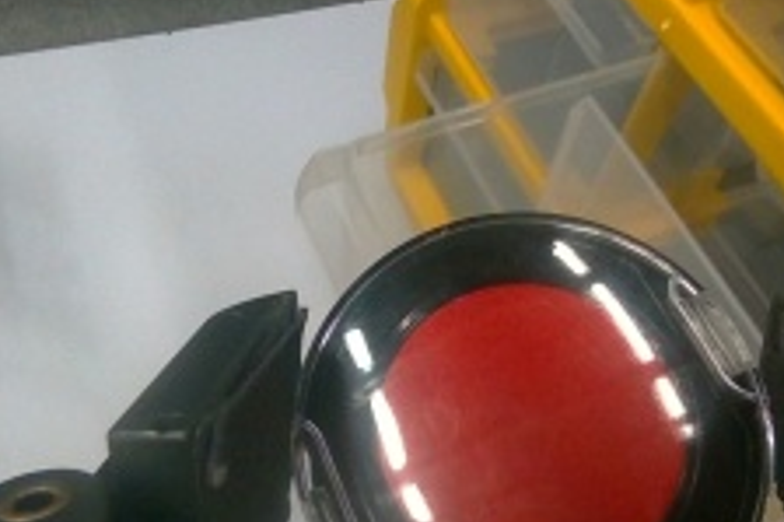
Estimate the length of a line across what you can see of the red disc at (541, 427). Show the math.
Physical size ≈ 3.2 cm
Endpoints: (405, 504), (659, 362)
Size in pixels = √((659 − 405)² + (504 − 362)²) = 291 px
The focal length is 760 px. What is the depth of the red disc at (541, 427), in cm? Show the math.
Depth = focal length × physical size ÷ size in pixels = 760 × 3.2 ÷ 291 = 8.4 cm
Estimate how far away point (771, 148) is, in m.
0.179
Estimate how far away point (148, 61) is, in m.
0.443
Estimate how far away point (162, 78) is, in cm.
43.7
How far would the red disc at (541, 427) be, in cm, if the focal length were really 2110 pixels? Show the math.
Depth = focal length × physical size ÷ size in pixels = 2110 × 3.2 ÷ 291 = 23.2 cm
